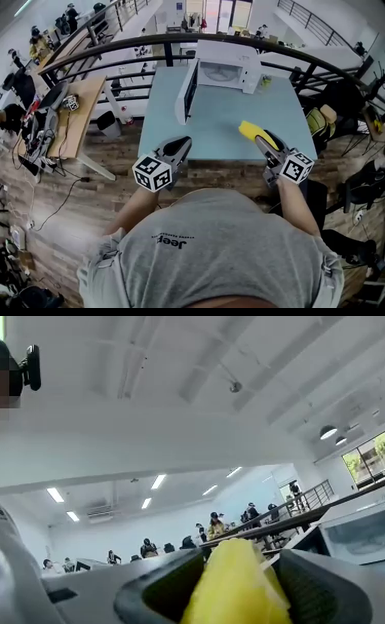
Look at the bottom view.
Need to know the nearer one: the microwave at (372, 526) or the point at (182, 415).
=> microwave at (372, 526)
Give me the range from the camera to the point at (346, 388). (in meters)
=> 2.96
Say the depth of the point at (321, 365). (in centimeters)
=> 247
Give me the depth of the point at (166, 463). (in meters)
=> 2.36
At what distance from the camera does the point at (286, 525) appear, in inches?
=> 35
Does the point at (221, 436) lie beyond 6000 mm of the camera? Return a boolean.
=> false
